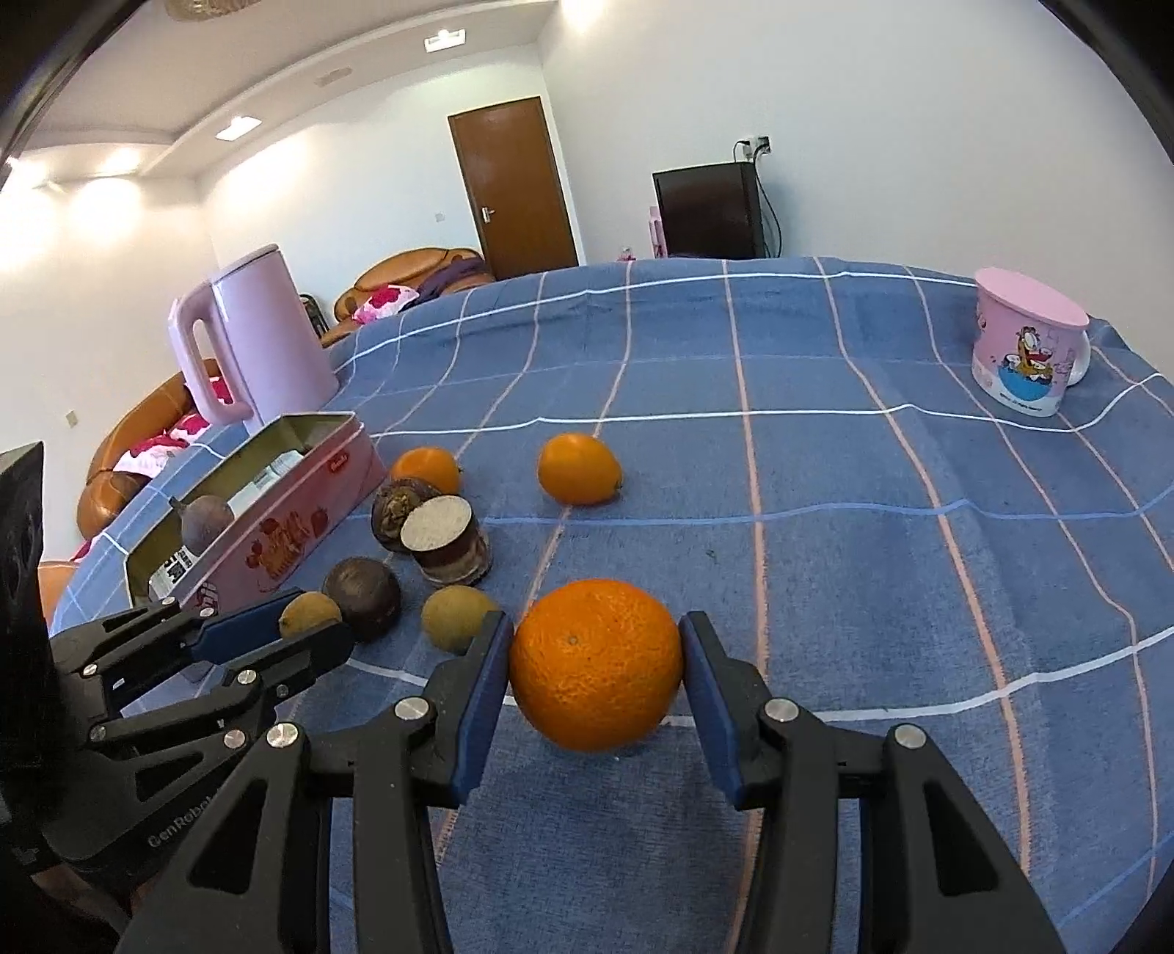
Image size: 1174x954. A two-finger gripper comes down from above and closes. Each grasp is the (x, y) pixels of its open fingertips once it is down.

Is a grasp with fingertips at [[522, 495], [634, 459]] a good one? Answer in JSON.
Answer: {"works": true}

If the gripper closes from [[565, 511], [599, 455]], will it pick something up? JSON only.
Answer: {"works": true}

